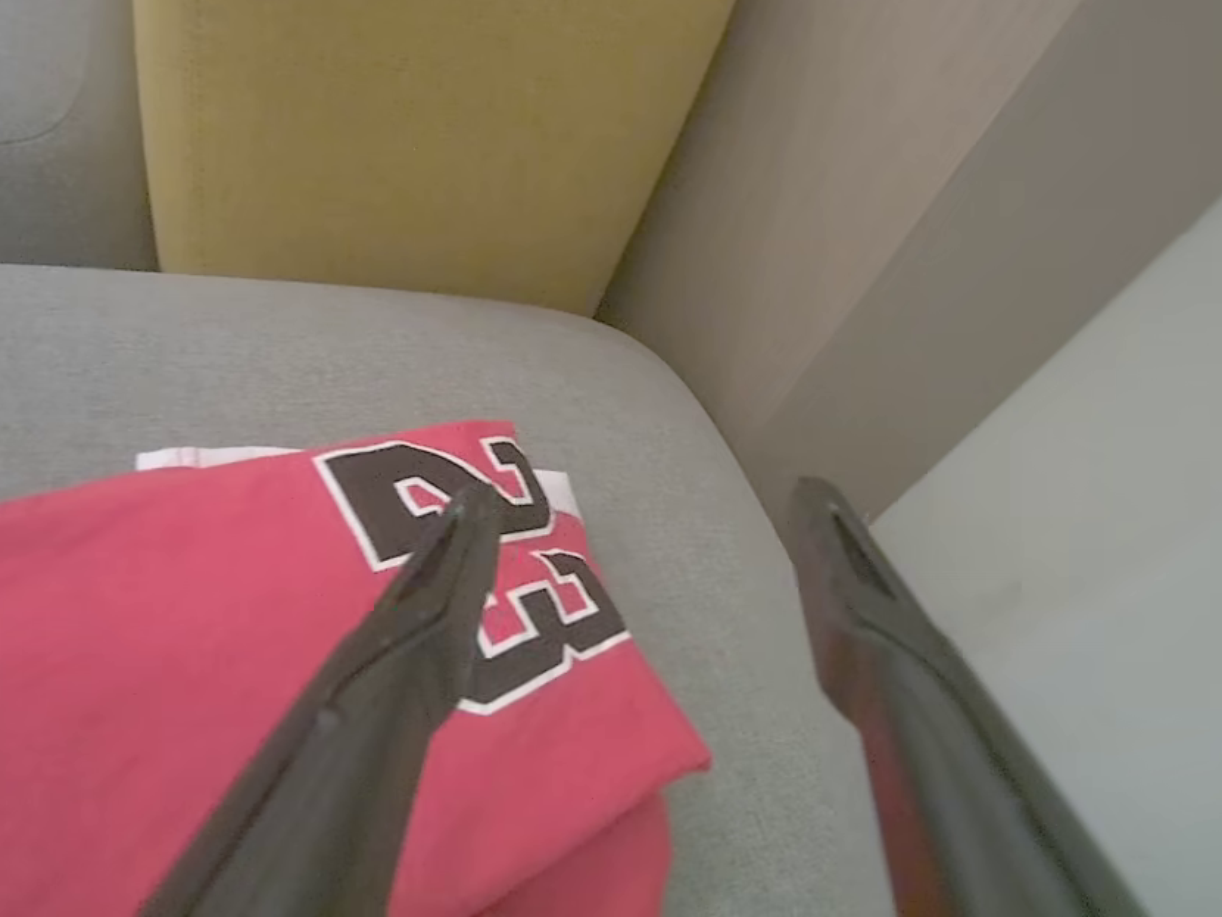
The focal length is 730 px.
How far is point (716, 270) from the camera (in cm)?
47.7
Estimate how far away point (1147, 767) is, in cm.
46.1
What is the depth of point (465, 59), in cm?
37.6
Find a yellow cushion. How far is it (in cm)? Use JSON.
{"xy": [433, 21], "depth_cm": 35.6}
